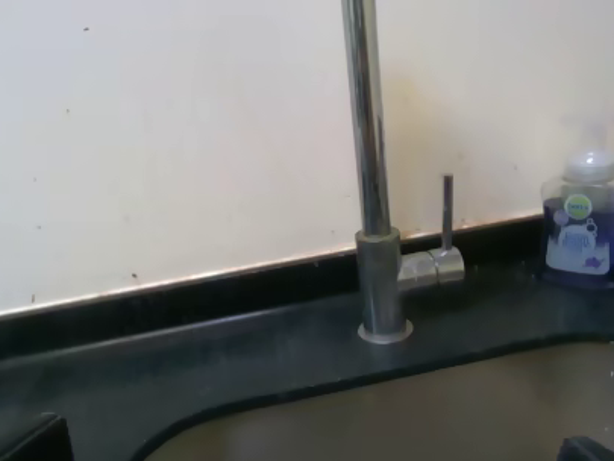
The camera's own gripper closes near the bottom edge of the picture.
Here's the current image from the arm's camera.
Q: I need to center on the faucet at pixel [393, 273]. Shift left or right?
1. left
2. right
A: 2.
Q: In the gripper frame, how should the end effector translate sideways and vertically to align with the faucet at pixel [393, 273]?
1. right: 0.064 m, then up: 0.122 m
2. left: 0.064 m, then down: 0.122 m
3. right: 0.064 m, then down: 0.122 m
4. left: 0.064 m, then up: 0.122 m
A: 3.
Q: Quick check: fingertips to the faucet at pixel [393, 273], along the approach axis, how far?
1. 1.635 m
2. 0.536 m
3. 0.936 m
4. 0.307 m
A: 4.
